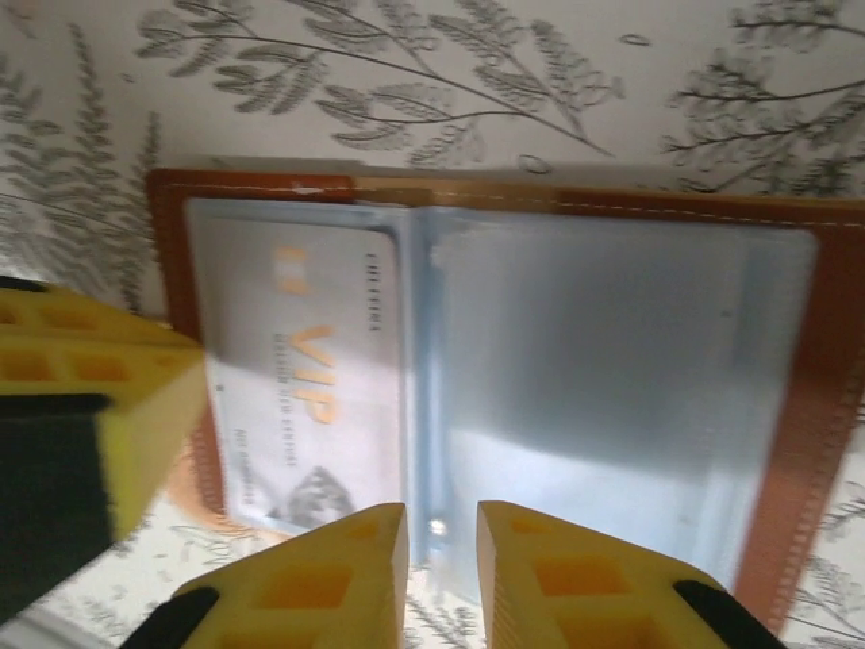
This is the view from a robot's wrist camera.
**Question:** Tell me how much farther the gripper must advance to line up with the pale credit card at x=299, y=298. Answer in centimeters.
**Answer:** The along-axis distance from the fingertips to the pale credit card at x=299, y=298 works out to 4.7 cm.

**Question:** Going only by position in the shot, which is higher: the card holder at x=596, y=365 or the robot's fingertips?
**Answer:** The card holder at x=596, y=365 is higher in the shot.

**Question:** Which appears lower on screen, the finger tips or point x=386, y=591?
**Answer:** In the photo, point x=386, y=591 appears lower than the finger tips.

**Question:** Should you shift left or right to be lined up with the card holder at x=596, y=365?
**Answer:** To grasp the card holder at x=596, y=365, the jaws have to slide right.

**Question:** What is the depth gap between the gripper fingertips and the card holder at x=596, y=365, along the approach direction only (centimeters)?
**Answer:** Counting only the direction the gripper points, the card holder at x=596, y=365 is ahead of the jaw tips by 2.7 cm.

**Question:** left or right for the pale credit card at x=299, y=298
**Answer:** Relative to my fingers, the pale credit card at x=299, y=298 is on my left.

